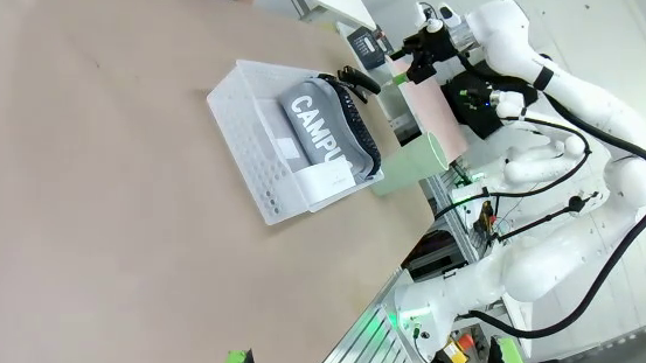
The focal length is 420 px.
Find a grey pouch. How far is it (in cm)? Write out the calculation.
Pixel: (320, 109)
Opposite edges: (303, 146), (360, 117)
Span in pixels = sqrt((360 - 303)^2 + (146 - 117)^2) = 64 px
True span ≈ 10.5 cm
Depth = focal length * true span / span in pixels = 420 * 10.5 / 64 = 68.9 cm
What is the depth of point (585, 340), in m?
2.969
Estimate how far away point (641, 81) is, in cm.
224.9
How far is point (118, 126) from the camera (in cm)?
39.3
